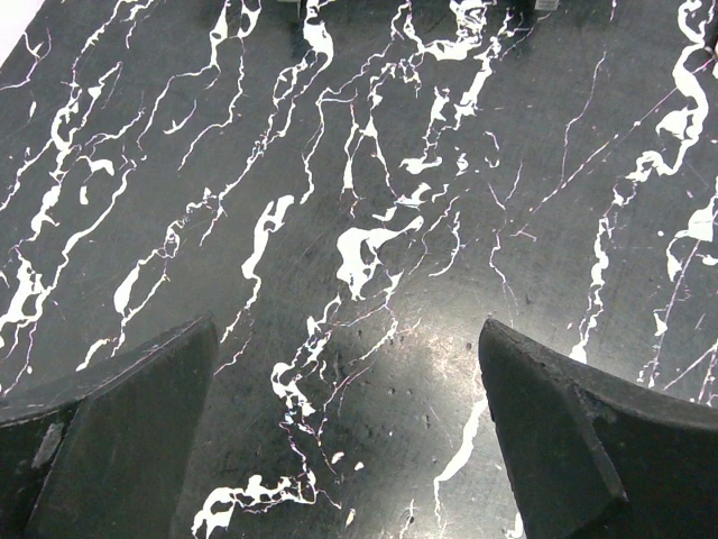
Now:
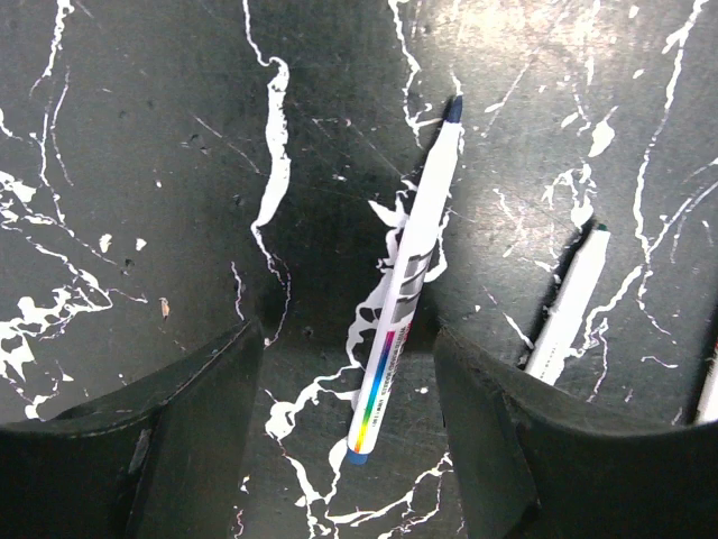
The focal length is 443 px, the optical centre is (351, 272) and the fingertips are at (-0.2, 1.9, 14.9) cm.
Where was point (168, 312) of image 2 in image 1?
[351, 522]
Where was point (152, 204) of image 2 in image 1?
[380, 444]
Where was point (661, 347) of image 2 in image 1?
out of view
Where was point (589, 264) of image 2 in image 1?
out of view
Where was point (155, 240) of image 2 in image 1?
[369, 467]
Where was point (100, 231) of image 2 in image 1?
[338, 449]
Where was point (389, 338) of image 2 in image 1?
out of view
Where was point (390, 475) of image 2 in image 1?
out of view
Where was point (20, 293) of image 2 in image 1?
[257, 471]
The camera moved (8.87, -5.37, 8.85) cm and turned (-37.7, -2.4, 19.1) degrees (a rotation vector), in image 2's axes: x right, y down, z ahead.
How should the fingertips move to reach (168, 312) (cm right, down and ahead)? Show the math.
Same point in image 1: (351, 522)
Lens distortion: small
With the camera's turn undone = (351, 522) rotated by (37.7, 2.4, -19.1) degrees = (395, 198)
Parallax in x = 395 - 168 = 227 px
Pixels from centre = 395 - 351 = 44 px
Depth = (focal length · move right - pixels from centre · move ahead) / parallax = (443 · 8.87 - 44 · 8.85) / 227 = (3929.41 - 389.4) / 227 = 3540.01 / 227 = 15.6 cm
Right of the camera = (x - centre x) · depth / focal length = (168 - 351) · 15.6 / 443 = -6.4 cm
Down from the camera = (y - centre y) · depth / focal length = (312 - 272) · 15.6 / 443 = 1.4 cm
Offset = (right, down, depth) - fingertips = (-6.4, 1.4, 15.6) - (-0.2, 1.9, 14.9) = (-6.2, -0.5, 0.7) cm
Between the fingers? no
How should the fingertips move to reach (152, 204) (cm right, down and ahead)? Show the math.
Same point in image 1: (380, 444)
Lens distortion: small
With the camera's turn undone = (380, 444) rotated by (37.7, 2.4, -19.1) degrees = (403, 124)
Parallax in x = 403 - 152 = 251 px
Pixels from centre = 403 - 351 = 52 px
Depth = (focal length · move right - pixels from centre · move ahead) / parallax = (443 · 8.87 - 52 · 8.85) / 251 = (3929.41 - 460.2) / 251 = 3469.21 / 251 = 13.8 cm
Right of the camera = (x - centre x) · depth / focal length = (152 - 351) · 13.8 / 443 = -6.2 cm
Down from the camera = (y - centre y) · depth / focal length = (204 - 272) · 13.8 / 443 = -2.1 cm
Offset = (right, down, depth) - fingertips = (-6.2, -2.1, 13.8) - (-0.2, 1.9, 14.9) = (-6.0, -4.0, -1.1) cm
Between the fingers? no
